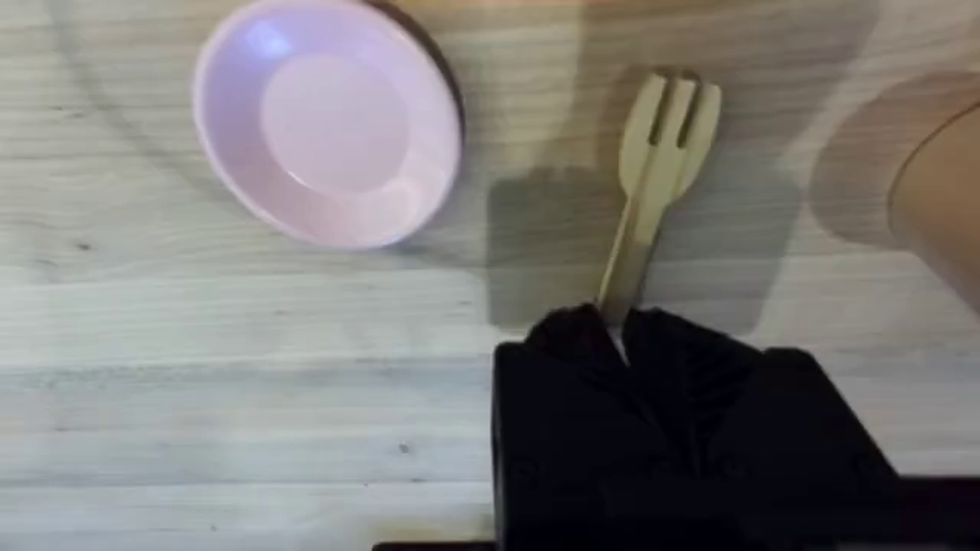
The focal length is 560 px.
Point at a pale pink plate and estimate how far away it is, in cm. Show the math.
Pixel: (328, 115)
Endpoints: (196, 124), (460, 124)
Size in the image = 460 - 196 = 264 px
Real size ~ 7.9 cm
Distance from the camera = focal length * real size / size in the image = 560 * 7.9 / 264 = 16.8 cm
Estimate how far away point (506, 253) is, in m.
0.206
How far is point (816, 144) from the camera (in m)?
0.177
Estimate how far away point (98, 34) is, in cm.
16.3
